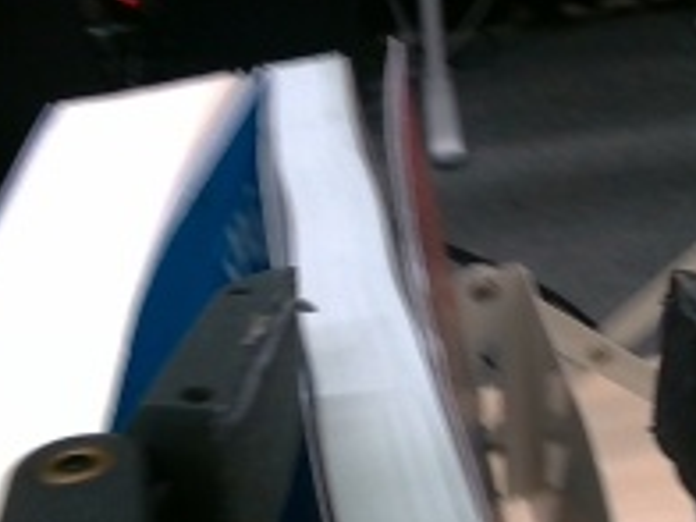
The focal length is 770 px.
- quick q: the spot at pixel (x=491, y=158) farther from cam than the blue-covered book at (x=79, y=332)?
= Yes
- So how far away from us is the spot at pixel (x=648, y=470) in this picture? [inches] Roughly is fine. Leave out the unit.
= 14
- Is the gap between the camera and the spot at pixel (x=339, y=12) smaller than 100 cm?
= No
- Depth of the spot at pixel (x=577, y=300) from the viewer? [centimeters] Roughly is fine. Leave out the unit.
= 129
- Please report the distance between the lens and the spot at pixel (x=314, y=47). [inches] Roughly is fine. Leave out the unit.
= 72
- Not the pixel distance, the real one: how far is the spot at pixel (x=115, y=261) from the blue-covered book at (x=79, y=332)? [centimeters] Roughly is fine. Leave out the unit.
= 2
